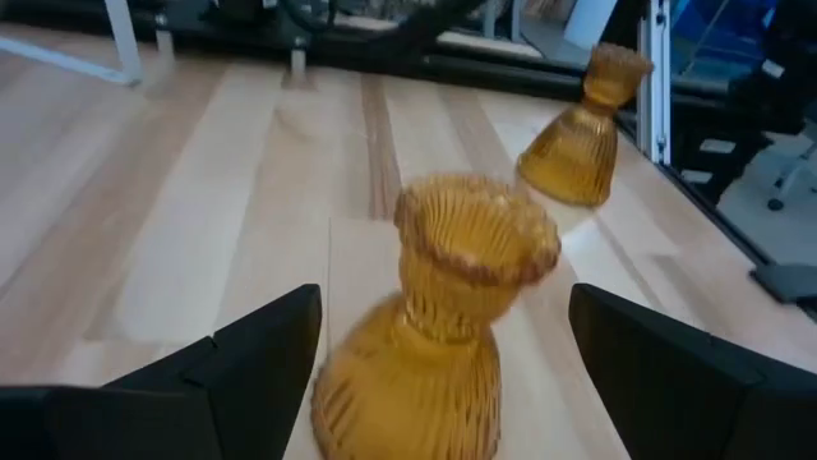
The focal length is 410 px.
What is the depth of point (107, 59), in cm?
33.0
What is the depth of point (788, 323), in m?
0.236
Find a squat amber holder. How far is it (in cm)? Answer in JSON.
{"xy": [568, 159], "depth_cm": 28.7}
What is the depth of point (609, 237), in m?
0.273
